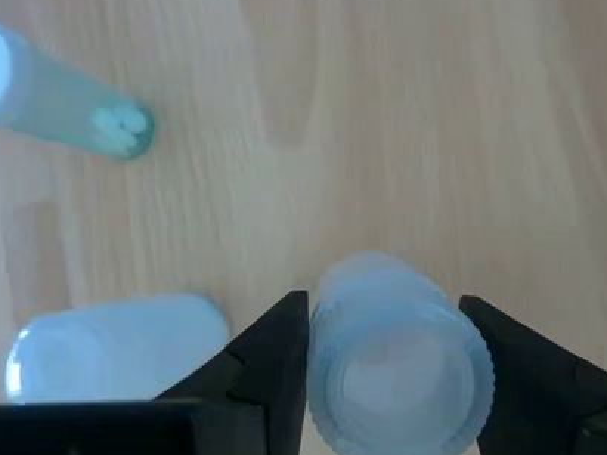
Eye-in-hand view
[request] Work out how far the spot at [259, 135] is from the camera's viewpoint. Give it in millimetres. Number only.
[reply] 173
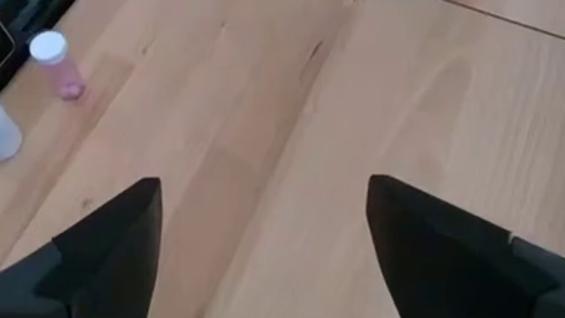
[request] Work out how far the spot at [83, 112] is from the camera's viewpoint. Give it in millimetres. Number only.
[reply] 383
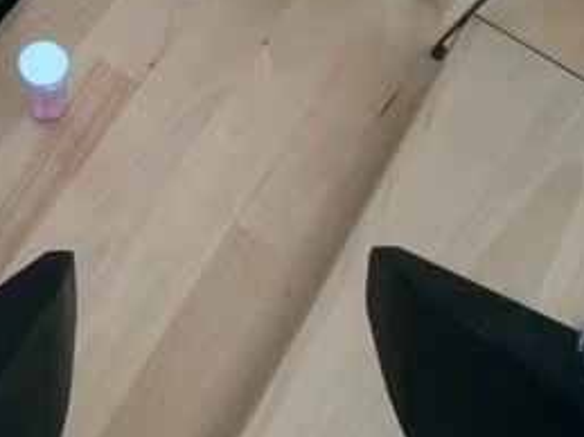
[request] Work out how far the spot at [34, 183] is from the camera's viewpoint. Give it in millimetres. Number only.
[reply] 414
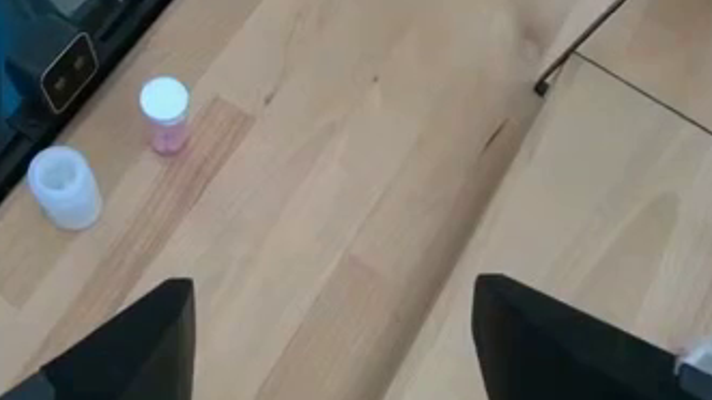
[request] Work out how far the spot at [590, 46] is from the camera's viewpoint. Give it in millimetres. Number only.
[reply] 527
